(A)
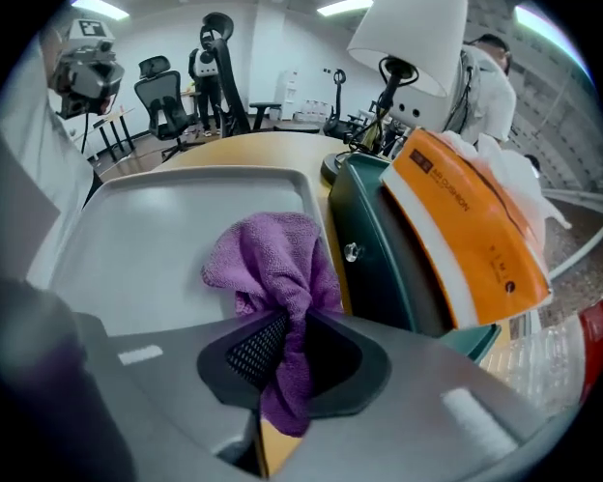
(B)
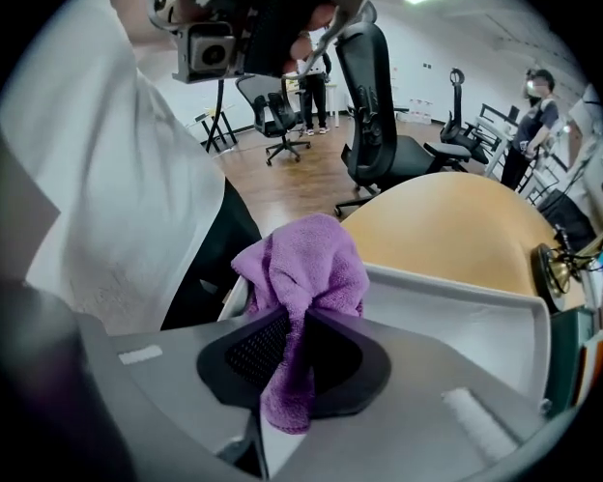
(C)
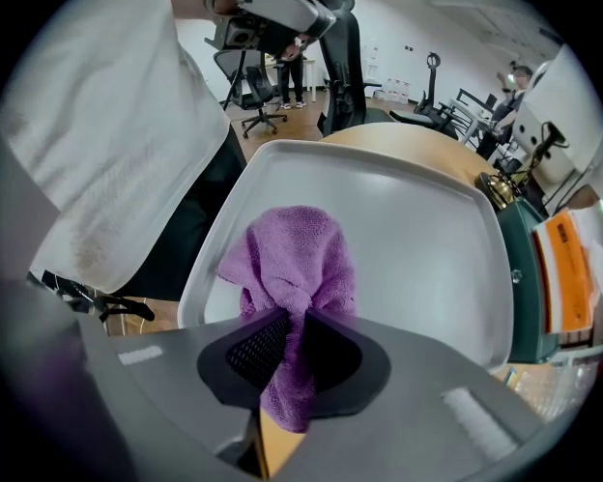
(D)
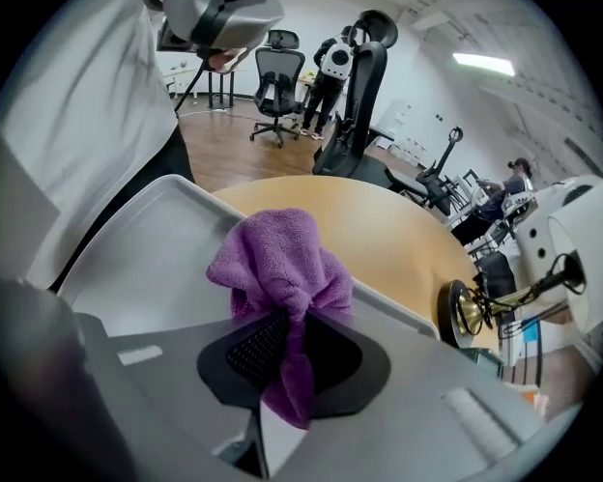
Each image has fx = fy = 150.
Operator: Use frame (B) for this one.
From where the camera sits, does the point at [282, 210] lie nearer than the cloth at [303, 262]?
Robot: no
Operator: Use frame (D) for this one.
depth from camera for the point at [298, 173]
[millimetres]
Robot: Its depth is about 1407 mm.
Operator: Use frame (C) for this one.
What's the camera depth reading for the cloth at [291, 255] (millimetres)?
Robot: 107 mm.
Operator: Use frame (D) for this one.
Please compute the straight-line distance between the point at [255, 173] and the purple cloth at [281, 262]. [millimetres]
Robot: Roughly 1413 mm.
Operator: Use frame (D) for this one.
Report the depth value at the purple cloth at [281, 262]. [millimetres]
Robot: Roughly 104 mm.
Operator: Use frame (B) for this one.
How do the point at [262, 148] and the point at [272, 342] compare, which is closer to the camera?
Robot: That would be the point at [272, 342].
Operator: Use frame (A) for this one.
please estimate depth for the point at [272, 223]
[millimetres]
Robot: Its depth is about 121 mm.
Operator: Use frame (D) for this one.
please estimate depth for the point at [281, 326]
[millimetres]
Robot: Looks like 90 mm.
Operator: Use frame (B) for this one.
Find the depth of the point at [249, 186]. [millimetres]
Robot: About 1543 mm from the camera.
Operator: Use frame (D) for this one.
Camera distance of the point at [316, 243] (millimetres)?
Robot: Looks like 108 mm.
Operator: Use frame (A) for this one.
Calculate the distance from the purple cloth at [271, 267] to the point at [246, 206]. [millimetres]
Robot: My estimate is 109 mm.
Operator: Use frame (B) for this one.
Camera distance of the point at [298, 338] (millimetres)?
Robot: 98 mm from the camera.
